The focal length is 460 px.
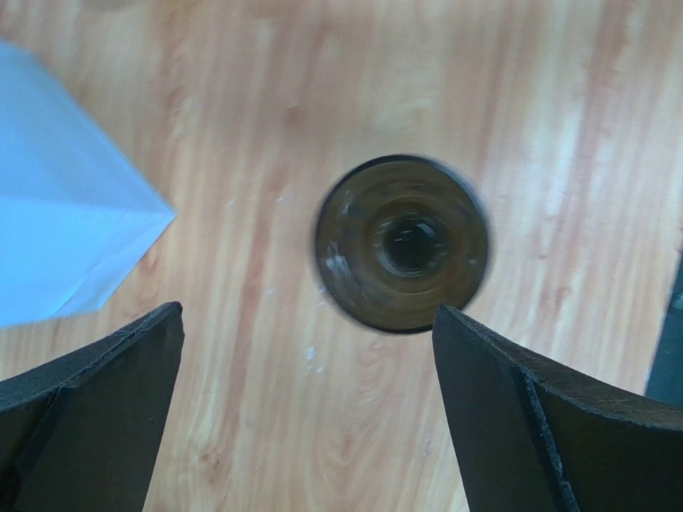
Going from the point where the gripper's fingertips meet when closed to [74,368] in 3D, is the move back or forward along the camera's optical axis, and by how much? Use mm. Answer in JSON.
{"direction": "back", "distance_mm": 62}

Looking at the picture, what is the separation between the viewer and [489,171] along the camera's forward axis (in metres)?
0.31

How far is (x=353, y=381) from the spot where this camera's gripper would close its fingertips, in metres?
0.20

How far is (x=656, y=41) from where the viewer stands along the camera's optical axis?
291mm

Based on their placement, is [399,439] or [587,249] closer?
[587,249]

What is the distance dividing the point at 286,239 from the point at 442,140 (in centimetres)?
13.0

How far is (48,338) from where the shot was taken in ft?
1.28

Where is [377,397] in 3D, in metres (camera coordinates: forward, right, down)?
(0.330, 0.025, 0.101)

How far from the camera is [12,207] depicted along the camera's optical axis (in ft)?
0.72

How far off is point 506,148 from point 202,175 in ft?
0.73

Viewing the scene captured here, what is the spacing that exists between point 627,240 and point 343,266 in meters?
0.18

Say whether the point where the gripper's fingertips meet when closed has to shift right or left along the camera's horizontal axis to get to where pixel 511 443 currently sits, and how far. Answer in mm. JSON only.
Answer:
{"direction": "right", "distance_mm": 44}

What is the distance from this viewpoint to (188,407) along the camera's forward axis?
363mm

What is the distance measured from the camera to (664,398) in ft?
1.00

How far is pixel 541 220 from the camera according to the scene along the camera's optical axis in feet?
1.00

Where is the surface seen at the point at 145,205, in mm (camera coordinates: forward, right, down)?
(330, -144, -37)

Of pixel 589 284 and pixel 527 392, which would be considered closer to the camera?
pixel 527 392

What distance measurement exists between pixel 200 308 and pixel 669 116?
34.0 centimetres

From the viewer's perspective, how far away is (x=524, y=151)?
12.09 inches

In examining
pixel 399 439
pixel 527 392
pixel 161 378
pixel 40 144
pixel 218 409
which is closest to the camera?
pixel 527 392

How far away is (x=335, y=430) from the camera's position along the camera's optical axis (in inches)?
13.26

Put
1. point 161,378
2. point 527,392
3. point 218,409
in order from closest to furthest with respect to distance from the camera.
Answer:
point 527,392
point 161,378
point 218,409

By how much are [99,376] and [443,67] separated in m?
0.30

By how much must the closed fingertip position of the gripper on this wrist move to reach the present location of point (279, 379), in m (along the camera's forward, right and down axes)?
(0.197, -0.036, 0.073)

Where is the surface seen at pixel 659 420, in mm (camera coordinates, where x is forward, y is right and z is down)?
(65, 43, 22)

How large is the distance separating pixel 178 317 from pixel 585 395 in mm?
110

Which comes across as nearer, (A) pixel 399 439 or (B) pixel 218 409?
(A) pixel 399 439
